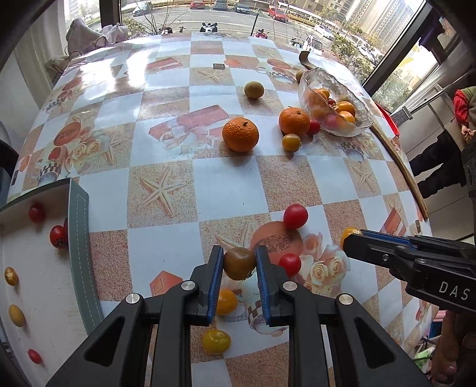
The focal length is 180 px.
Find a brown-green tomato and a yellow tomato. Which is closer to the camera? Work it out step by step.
Brown-green tomato: pixel (239, 263), depth ≈ 11.0 cm
Yellow tomato: pixel (291, 142), depth ≈ 19.0 cm
Compare the depths: 11.0 < 19.0
Closer to the camera: brown-green tomato
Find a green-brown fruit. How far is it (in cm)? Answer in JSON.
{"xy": [253, 89], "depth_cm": 21.0}
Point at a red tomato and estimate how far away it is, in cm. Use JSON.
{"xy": [313, 127], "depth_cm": 20.9}
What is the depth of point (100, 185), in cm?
14.6
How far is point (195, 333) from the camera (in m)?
0.122
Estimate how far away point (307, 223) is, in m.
0.177
